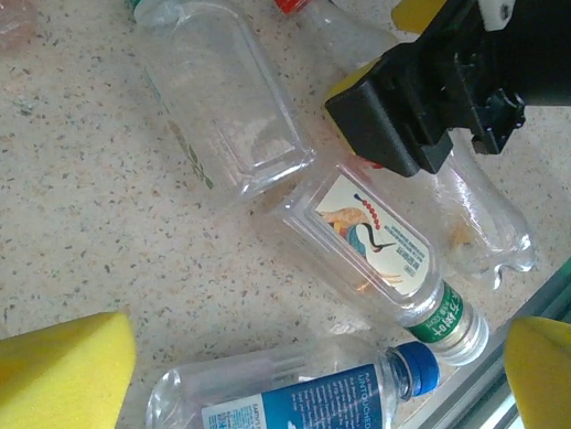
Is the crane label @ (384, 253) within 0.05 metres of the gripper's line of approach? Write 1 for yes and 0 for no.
0

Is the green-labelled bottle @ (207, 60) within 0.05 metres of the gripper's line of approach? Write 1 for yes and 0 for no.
0

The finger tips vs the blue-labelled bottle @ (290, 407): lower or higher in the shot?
Higher

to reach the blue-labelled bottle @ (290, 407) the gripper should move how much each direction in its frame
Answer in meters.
Left: 0.013 metres / down: 0.116 metres / forward: 0.064 metres

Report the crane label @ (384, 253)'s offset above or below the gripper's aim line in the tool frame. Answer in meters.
Down: 0.068 metres

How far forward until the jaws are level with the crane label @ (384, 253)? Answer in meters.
0.123 metres

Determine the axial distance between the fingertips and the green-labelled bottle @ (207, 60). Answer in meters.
0.146 metres

